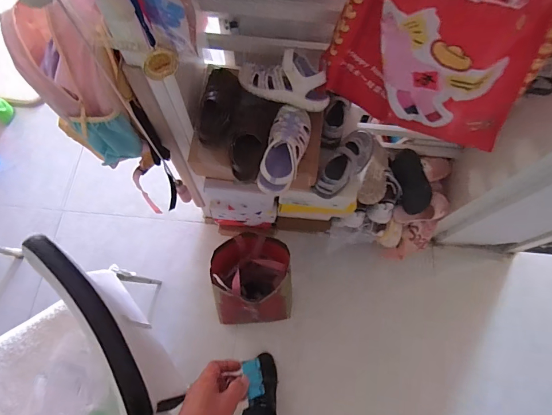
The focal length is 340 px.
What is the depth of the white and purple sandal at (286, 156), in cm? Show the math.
Edges: (298, 108), (272, 193)
Actual size ≈ 19.2 cm
Size in the image = √((298 − 272)² + (193 − 108)²) = 89 px
Depth = focal length × actual size ÷ size in the image = 340 × 19.2 ÷ 89 = 73.3 cm
